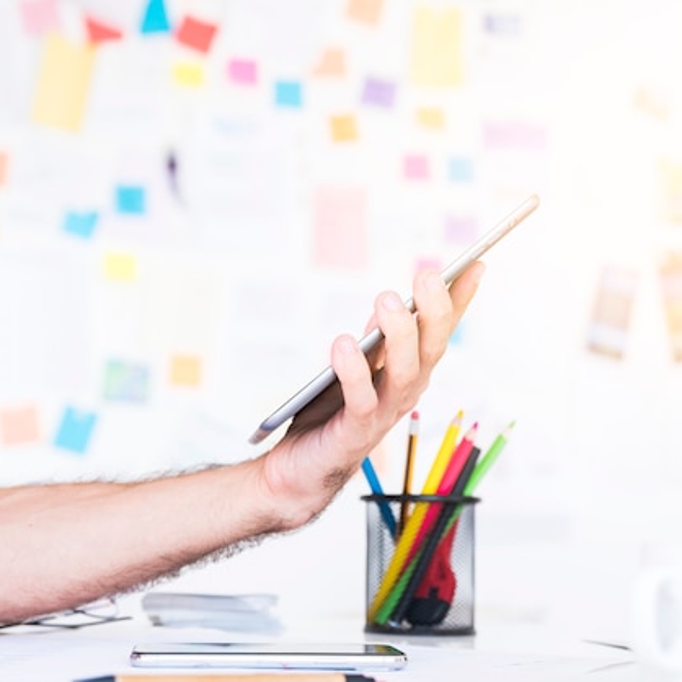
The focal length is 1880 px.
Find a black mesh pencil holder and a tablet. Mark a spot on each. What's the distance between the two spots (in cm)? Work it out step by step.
Black mesh pencil holder: pixel (420, 563), depth: about 136.3 cm
Tablet: pixel (377, 335), depth: about 113.3 cm
Gap in the image plane: about 16.8 cm
Depth gap = 136.3 - 113.3 = 23.0 cm
Distance = sqrt(gap in the image plane^2 + depth gap^2) = sqrt(16.8^2 + 23.0^2) = 28.5 cm
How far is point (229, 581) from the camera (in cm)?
207.4
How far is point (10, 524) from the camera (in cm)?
126.7
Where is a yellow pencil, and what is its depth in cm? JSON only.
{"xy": [415, 519], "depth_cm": 138.6}
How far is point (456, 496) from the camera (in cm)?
139.0
